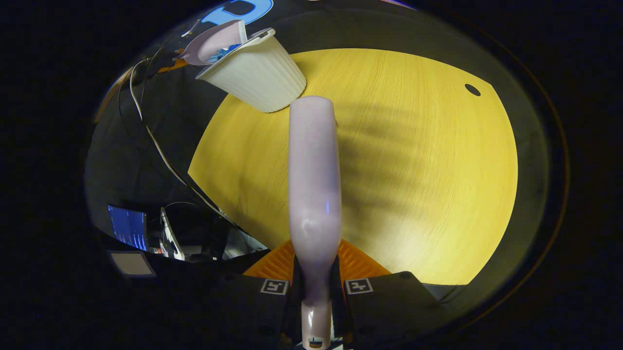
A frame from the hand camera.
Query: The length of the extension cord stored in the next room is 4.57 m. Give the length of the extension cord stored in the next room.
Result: 4.57 m
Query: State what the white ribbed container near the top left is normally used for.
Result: Holding rubbish or small items
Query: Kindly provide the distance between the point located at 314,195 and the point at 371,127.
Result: Approximately 21.9 centimeters.
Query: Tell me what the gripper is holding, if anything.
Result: A smooth, pale lilac object with a handle
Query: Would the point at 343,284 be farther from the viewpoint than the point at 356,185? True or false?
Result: false
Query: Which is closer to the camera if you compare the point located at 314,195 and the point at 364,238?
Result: the point located at 314,195
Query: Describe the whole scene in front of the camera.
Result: A fisheye view shows a yellow wood-grain tabletop with dark surroundings. A white ribbed bin with some items in it stands near the top left, and a pale lilac, long-handled object is in the middle, between the orange parts of the gripper. A cable and a few other items can be seen off the left side of the table.
